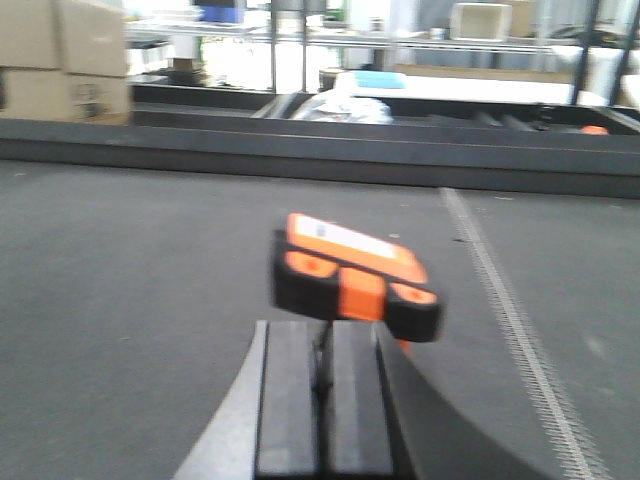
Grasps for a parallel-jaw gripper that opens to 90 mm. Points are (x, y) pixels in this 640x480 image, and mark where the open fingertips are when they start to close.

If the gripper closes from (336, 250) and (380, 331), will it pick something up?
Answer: Yes

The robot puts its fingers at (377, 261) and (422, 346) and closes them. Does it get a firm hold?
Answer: Yes

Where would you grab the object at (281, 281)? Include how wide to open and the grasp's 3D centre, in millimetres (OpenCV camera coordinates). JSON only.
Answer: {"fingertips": [[245, 265], [334, 333]], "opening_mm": 81, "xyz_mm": [-18, 37, 265]}

